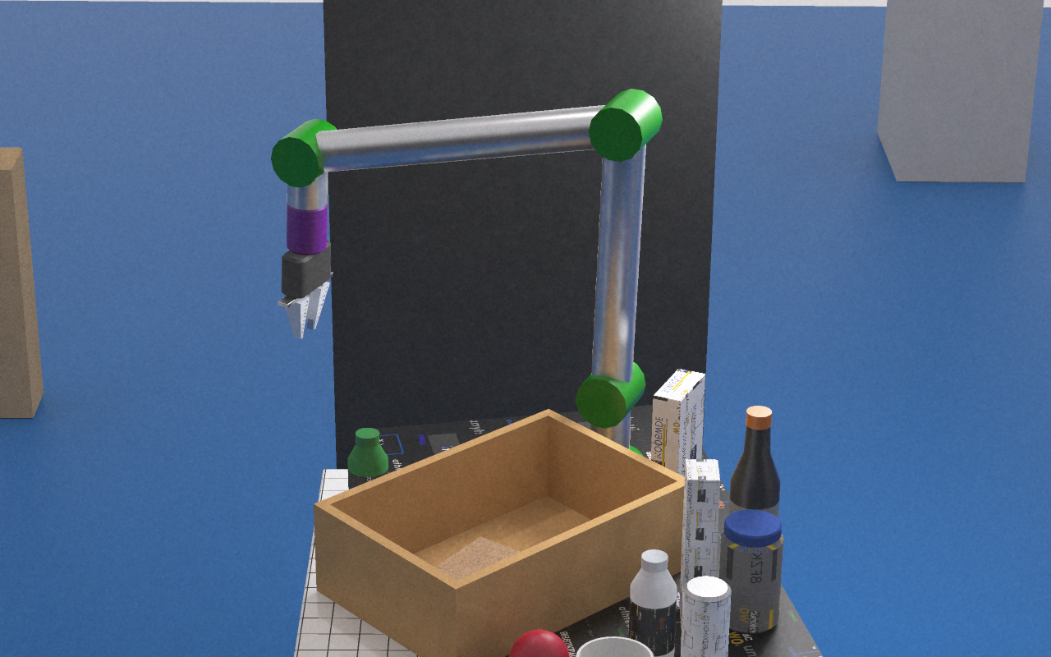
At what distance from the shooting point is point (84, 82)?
6.675 meters

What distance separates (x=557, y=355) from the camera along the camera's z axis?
3470mm

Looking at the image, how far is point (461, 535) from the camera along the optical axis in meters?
2.995

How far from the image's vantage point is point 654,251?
11.161ft

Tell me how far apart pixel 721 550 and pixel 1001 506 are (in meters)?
1.853

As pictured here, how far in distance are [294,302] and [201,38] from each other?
4025mm

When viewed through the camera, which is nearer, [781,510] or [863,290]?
[781,510]

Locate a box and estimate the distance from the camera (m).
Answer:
(699, 521), 2.745 m

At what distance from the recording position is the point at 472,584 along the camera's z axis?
2.668 m

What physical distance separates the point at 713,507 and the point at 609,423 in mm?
350

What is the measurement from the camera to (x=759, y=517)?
277.7 centimetres

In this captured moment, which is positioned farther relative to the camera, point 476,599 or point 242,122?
point 242,122

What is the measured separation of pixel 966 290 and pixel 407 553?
294.7 cm

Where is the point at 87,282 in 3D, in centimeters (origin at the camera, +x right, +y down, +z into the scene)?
(-99.9, -10.6, 541.9)

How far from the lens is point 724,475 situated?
460.2 cm

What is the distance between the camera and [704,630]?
2630 millimetres

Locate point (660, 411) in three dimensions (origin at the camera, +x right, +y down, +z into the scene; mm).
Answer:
(168, 104, 2961)

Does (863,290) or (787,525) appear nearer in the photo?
(787,525)
